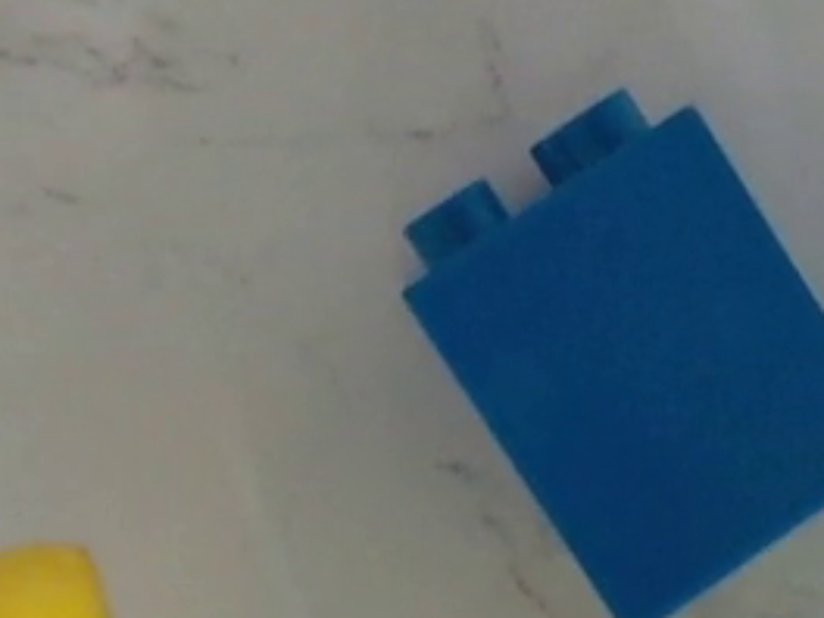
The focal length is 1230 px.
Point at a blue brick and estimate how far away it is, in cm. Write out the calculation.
Pixel: (650, 351)
Endpoints: (543, 194), (773, 543)
Apparent size = √((773 - 543)² + (543 - 194)²) = 418 px
Actual size ≈ 3.9 cm
Depth = focal length × actual size / apparent size = 1230 × 3.9 / 418 = 11.5 cm
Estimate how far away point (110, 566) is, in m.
0.134
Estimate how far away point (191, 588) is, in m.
0.136
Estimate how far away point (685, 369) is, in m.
0.112
